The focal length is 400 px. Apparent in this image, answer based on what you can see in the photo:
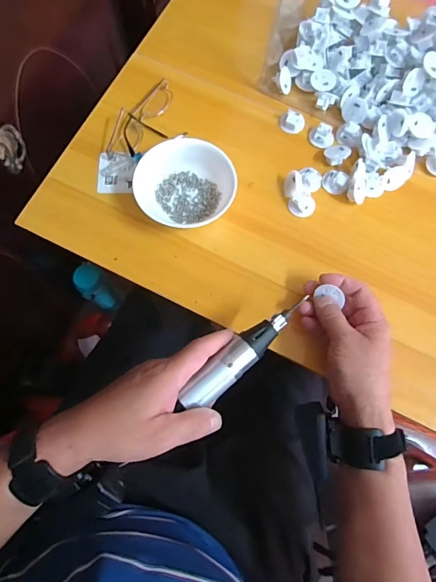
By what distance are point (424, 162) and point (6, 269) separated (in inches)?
26.92

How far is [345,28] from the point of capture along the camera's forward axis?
516 millimetres

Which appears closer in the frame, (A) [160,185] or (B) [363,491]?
(B) [363,491]

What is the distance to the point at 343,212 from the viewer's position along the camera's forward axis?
49.8 cm

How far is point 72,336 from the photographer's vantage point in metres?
0.85

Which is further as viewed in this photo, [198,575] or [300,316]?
[300,316]

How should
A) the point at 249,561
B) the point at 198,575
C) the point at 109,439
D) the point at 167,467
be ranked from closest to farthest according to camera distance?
the point at 109,439 < the point at 198,575 < the point at 249,561 < the point at 167,467

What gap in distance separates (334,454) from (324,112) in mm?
419

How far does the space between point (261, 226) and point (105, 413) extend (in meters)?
0.28

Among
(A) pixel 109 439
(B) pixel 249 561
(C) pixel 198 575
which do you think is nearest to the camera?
(A) pixel 109 439

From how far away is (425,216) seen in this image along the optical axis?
1.662 ft

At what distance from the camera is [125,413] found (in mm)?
315

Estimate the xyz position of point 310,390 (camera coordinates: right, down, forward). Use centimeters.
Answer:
(12.1, 13.1, 52.8)

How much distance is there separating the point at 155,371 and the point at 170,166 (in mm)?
271

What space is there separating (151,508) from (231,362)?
0.683 ft

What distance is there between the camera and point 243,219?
1.598 ft

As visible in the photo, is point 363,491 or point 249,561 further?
point 249,561

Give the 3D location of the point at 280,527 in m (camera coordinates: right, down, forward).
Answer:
(0.071, 0.267, 0.459)

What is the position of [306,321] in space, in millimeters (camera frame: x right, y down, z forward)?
(97, 33, 436)

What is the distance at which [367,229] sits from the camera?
1.648 feet

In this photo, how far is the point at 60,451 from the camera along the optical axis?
0.30 metres

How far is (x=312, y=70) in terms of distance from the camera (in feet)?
1.69

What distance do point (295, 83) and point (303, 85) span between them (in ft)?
0.04
